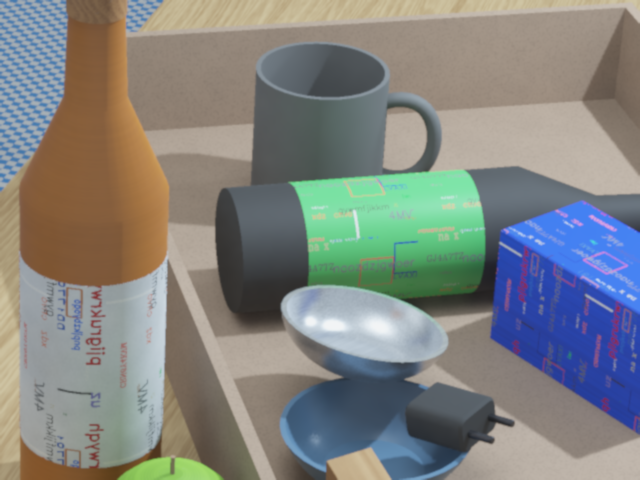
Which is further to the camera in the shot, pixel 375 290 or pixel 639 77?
pixel 639 77

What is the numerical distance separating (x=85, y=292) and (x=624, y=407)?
0.349 m

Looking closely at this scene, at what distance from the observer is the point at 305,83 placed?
1.696m

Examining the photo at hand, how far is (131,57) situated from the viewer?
1741 millimetres

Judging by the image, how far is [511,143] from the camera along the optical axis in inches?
70.27

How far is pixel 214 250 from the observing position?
5.350 ft

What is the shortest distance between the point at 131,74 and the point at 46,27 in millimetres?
2260

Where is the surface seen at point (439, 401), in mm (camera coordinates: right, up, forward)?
(65, -88, 1398)

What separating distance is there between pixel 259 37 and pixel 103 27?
513 millimetres

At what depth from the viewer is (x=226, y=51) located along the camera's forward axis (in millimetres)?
1757

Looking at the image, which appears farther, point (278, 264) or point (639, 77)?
point (639, 77)

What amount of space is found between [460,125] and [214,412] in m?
0.483

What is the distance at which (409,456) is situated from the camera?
143.1cm

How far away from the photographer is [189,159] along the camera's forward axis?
5.702 feet

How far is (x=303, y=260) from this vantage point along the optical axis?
1528 millimetres

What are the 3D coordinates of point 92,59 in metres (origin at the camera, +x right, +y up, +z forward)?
(-0.111, 0.088, 1.258)

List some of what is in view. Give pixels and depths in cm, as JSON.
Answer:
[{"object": "mug", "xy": [324, 123], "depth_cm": 162.0}, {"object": "bowl", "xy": [361, 425], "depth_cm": 144.7}]

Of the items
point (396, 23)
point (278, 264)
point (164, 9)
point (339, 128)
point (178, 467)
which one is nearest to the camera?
point (178, 467)
